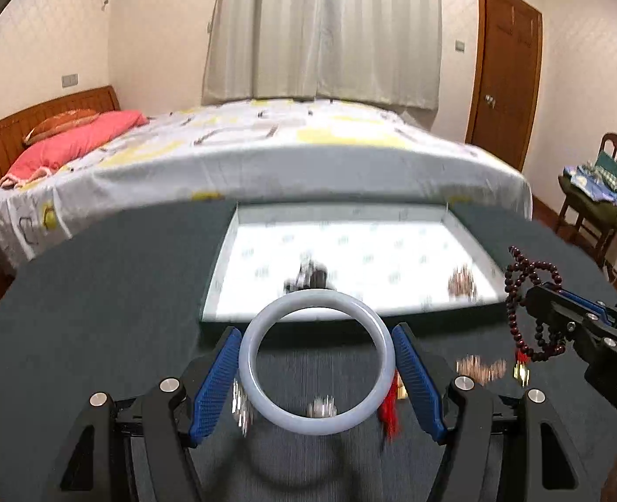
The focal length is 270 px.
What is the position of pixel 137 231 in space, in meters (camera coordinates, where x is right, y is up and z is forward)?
(-0.302, 0.036, 0.406)

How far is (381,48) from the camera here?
1403mm

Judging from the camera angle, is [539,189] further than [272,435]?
Yes

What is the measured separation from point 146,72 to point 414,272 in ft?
7.454

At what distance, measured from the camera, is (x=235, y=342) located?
10.7 cm

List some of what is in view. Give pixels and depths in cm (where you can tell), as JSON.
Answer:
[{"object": "bed", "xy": [270, 153], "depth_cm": 52.3}, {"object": "pale white-blue bangle", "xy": [253, 385]}, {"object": "red tassel charm", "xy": [391, 416], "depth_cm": 16.1}, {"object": "chair", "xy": [596, 208]}, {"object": "green tray", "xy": [218, 276], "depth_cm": 27.6}, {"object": "necklace", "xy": [512, 317]}]

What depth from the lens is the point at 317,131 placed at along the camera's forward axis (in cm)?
65.4

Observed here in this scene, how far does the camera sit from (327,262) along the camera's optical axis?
1.049 ft

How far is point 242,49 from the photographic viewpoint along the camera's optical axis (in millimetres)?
1413

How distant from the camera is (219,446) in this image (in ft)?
0.484

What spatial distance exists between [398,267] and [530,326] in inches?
7.38

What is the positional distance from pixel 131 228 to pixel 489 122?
2502 mm

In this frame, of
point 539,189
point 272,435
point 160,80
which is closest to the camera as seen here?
point 272,435

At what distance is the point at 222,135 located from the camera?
68.8 cm

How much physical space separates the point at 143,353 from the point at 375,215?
0.352 metres

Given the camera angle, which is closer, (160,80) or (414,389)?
(414,389)

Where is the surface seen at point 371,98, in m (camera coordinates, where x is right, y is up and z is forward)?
(0.426, 1.059, 1.618)

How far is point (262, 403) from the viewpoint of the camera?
94 mm
